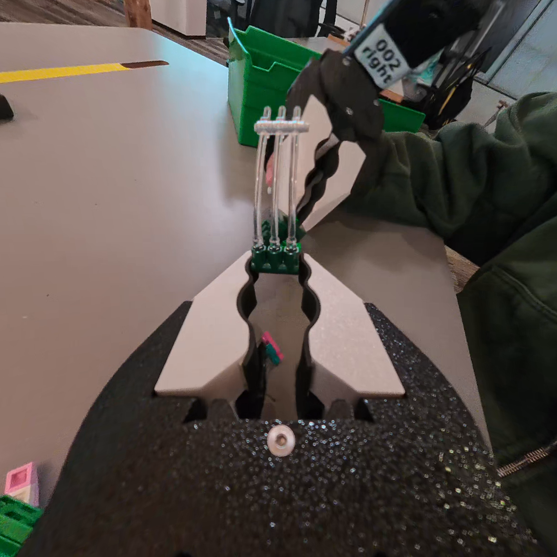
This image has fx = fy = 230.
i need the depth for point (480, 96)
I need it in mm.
Estimated at 4411mm.
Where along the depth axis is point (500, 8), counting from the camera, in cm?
Point (500, 8) sits about 169.0cm away.
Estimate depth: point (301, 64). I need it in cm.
It's about 43.5cm away.
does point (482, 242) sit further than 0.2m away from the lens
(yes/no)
Yes
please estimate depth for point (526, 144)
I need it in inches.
Estimated at 10.2in.
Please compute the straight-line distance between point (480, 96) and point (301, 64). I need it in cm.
Roughly 626.6cm.
